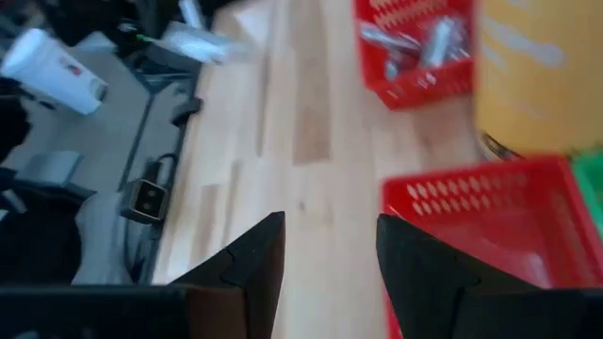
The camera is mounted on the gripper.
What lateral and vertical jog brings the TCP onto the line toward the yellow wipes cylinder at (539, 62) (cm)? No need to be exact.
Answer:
10 centimetres right; 5 centimetres up
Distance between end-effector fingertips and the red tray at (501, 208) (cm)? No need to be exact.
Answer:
19 centimetres
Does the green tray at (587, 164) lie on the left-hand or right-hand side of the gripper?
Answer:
Right
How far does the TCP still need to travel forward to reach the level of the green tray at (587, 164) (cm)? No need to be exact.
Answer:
7 centimetres
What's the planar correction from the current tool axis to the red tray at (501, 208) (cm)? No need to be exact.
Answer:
14 centimetres right; 5 centimetres down
